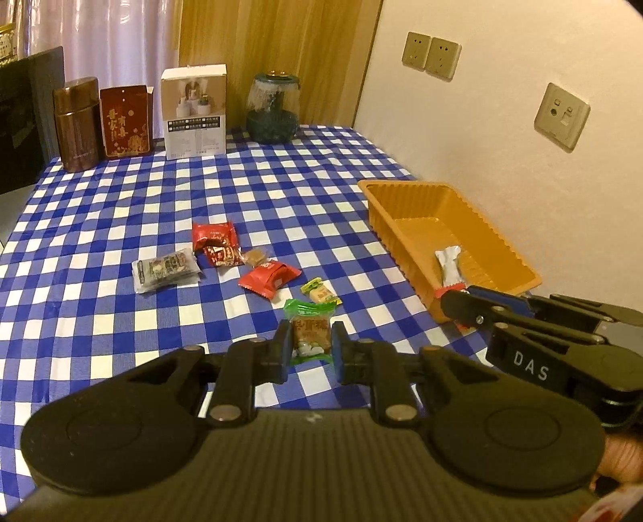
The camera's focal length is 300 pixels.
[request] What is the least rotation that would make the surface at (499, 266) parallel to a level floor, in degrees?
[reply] 78
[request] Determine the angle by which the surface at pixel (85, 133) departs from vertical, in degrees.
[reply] 4
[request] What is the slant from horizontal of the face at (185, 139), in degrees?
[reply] 89
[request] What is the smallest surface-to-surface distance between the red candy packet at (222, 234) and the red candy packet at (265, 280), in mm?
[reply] 56
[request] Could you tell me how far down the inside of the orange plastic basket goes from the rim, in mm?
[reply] 65
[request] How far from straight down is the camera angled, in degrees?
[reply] 47
